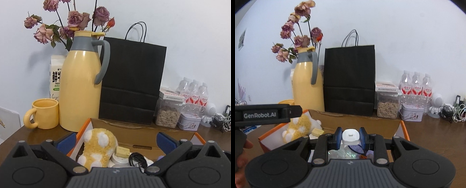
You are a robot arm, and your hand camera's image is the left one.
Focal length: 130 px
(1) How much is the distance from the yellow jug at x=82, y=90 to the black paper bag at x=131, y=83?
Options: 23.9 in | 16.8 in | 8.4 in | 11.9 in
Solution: 8.4 in
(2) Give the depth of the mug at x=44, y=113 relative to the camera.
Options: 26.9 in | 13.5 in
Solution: 13.5 in
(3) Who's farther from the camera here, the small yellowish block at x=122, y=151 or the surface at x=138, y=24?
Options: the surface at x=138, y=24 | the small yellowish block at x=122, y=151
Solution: the surface at x=138, y=24
